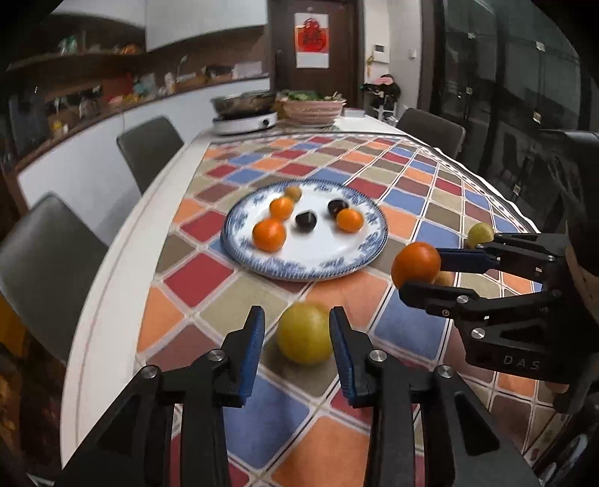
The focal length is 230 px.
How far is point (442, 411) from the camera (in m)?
0.05
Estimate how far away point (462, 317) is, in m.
0.09
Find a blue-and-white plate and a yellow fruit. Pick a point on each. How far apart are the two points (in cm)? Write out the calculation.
Blue-and-white plate: pixel (327, 252), depth ≈ 27.0 cm
Yellow fruit: pixel (302, 332), depth ≈ 15.3 cm
Difference in the image plane ≈ 6.5 cm
Depth difference = 27.0 - 15.3 = 11.7 cm
Total distance = √(difference in the image plane² + depth difference²) = √(6.5² + 11.7²) = 13.4 cm
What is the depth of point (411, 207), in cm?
34.7
